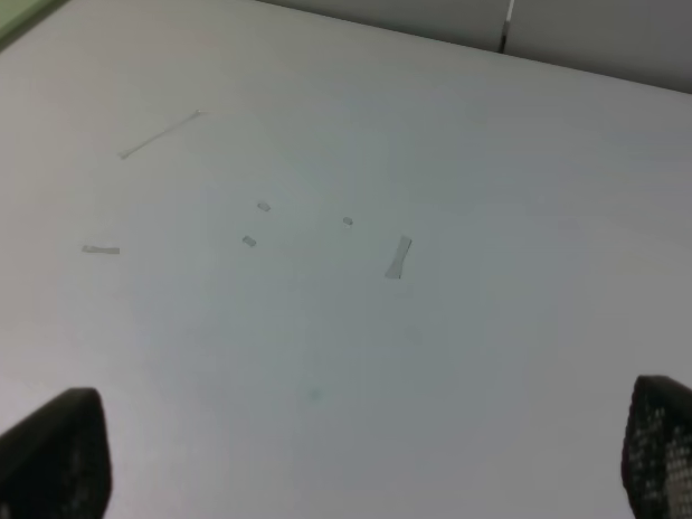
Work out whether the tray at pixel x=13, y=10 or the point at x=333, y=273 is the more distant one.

the tray at pixel x=13, y=10

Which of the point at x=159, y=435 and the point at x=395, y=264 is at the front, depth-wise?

the point at x=159, y=435

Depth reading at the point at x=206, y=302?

45.2 cm

